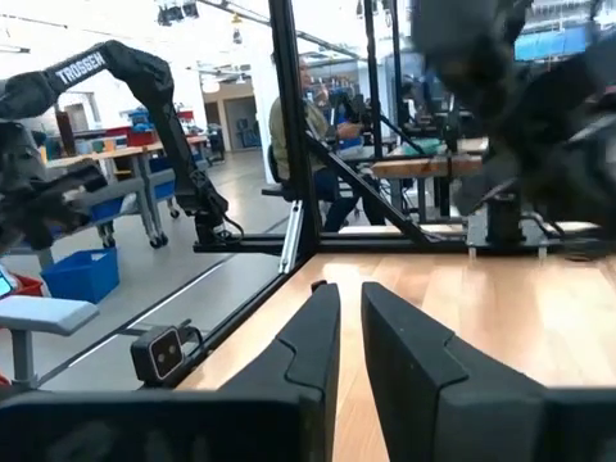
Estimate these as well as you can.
Point (361, 407) lies at roughly 0.38 meters from the camera.
Looking at point (560, 73) and point (189, 181), the one further back is point (189, 181).
From point (53, 280) to point (512, 331) it is 3.30 meters.
